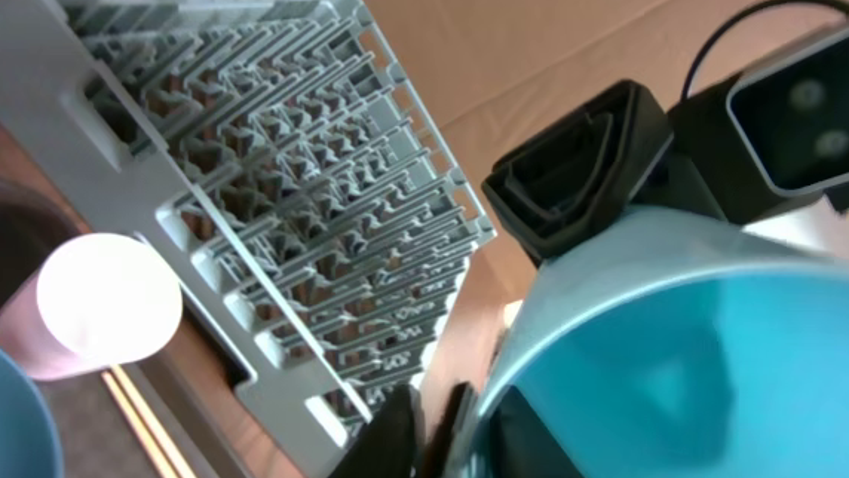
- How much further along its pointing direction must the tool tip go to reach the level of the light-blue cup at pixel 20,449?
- approx. 4.3 inches
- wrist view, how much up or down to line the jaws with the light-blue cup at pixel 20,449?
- down 5.5 inches
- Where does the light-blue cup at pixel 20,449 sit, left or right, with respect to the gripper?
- left
